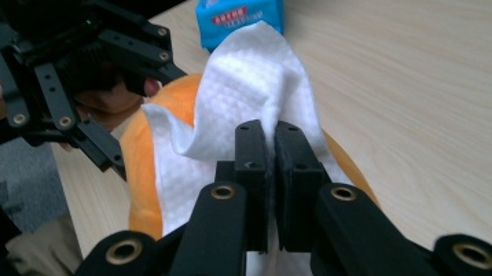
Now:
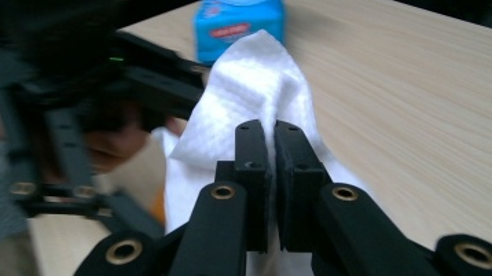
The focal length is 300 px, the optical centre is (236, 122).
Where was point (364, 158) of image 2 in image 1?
[359, 123]
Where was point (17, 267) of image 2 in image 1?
[63, 240]
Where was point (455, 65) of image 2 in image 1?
[461, 23]
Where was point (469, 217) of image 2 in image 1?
[459, 169]
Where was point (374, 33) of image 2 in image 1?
[378, 1]
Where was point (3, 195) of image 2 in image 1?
[56, 191]
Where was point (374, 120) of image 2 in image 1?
[371, 86]
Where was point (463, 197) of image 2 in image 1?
[456, 151]
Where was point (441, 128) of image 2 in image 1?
[440, 87]
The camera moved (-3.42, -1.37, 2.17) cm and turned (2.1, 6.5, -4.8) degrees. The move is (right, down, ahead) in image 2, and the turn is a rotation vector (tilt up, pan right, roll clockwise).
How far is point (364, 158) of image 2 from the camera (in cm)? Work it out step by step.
In image 1: (359, 123)
Lens distortion: small
Without the rotation = (359, 123) rotated by (-2.1, -6.5, 4.8) degrees = (320, 142)
Parallax in x = 320 − 364 = -44 px
Pixels from centre = 320 − 236 = 84 px
Depth = (focal length × move right − pixels from centre × move ahead) ÷ parallax = (300 × (-3.42) − 84 × 2.17) ÷ (-44) = (-1026 − 182.28) ÷ (-44) = -1208.28 ÷ (-44) = 27.5 cm
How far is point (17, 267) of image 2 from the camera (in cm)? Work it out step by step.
In image 1: (63, 240)
Lens distortion: small
Without the rotation = (63, 240) rotated by (-2.1, -6.5, 4.8) degrees = (0, 245)
Parallax in y = 245 − 267 = -22 px
Pixels from centre = 245 − 122 = 123 px
Depth = (focal length × move down − pixels from centre × move ahead) ÷ parallax = (300 × (-1.37) − 123 × 2.17) ÷ (-22) = (-411 − 266.91) ÷ (-22) = -677.91 ÷ (-22) = 30.8 cm
